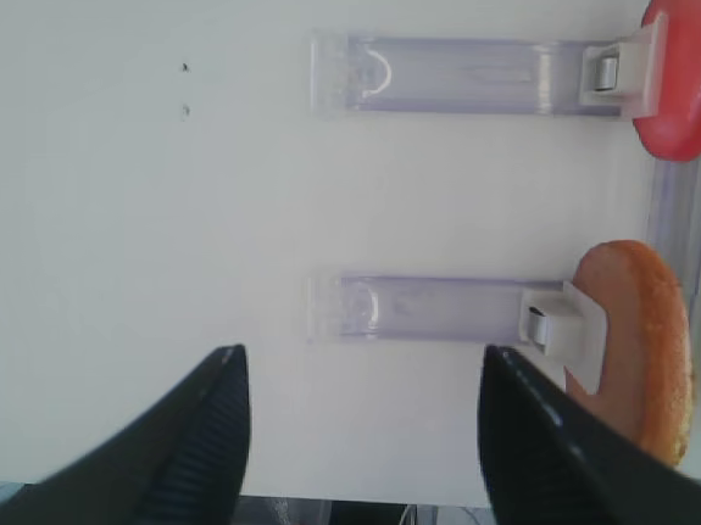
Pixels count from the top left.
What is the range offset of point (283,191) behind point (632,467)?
220 mm
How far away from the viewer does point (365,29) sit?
278 mm
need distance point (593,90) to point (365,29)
108 mm
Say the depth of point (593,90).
266 mm
